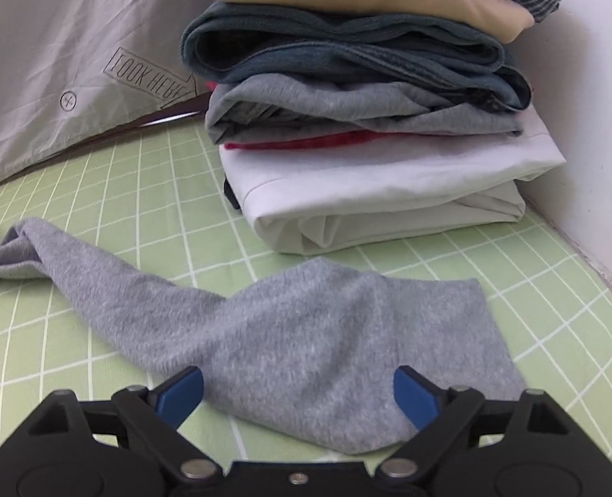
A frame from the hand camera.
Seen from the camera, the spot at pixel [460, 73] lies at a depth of 18.5 centimeters.
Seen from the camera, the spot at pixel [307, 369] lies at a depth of 13.6 centimeters.
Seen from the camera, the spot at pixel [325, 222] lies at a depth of 21.8 centimeters.
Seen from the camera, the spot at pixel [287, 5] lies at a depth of 16.0 centimeters.
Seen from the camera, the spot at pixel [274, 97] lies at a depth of 17.8 centimeters.
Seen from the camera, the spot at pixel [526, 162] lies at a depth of 20.7 centimeters.
